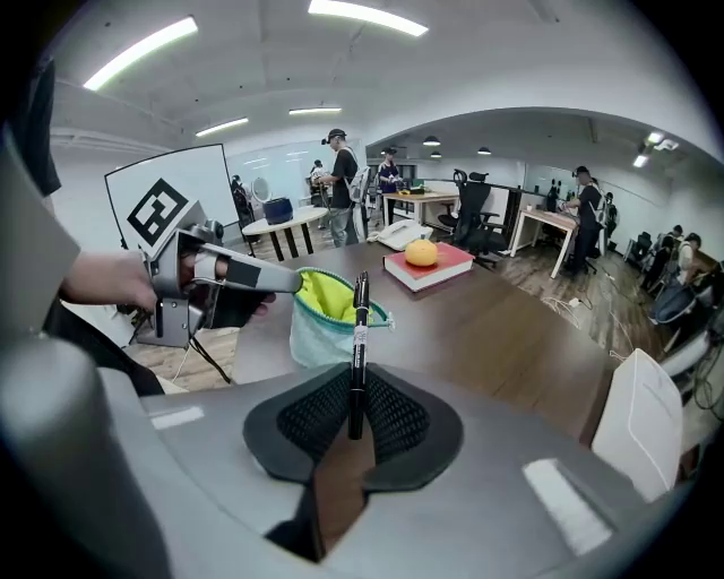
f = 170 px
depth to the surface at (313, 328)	20 centimetres
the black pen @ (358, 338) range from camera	12 centimetres
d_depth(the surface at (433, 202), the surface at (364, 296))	262 centimetres
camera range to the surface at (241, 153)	321 centimetres
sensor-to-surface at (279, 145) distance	350 centimetres
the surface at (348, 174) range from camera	161 centimetres
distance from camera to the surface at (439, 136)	394 centimetres
